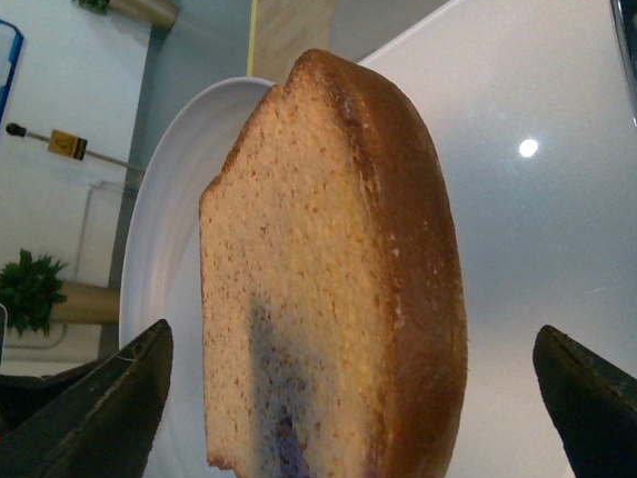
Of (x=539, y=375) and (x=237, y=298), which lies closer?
(x=539, y=375)

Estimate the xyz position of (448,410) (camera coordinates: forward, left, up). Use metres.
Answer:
(0.081, -0.024, -0.032)

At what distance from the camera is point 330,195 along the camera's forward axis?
95mm

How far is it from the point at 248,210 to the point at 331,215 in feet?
0.188

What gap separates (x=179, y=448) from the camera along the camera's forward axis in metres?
0.226

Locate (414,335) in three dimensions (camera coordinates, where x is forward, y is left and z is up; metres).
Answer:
(0.077, -0.017, -0.017)

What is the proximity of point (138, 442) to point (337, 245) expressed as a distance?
5.4 centimetres

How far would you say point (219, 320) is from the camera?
17.1 cm

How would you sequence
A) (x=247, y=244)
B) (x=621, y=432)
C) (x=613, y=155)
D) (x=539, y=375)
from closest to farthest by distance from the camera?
(x=621, y=432) → (x=539, y=375) → (x=247, y=244) → (x=613, y=155)

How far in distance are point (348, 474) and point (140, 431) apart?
0.134 feet

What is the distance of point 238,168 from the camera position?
15.6 cm

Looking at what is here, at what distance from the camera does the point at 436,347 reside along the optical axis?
79mm

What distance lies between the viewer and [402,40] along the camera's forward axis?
1.858ft

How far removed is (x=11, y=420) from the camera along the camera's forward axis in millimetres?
213

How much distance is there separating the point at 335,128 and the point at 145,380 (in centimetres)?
6.3

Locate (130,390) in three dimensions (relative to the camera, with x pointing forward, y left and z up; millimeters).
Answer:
(79, 34, -27)

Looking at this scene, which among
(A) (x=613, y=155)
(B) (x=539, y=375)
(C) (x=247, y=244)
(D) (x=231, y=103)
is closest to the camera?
(B) (x=539, y=375)

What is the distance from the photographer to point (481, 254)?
41.8cm

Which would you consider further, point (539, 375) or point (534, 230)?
point (534, 230)

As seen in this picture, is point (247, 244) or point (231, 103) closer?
point (247, 244)

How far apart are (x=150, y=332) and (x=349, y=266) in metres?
0.044

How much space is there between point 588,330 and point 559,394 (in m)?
0.292

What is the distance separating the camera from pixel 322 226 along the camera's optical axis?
9.8 cm
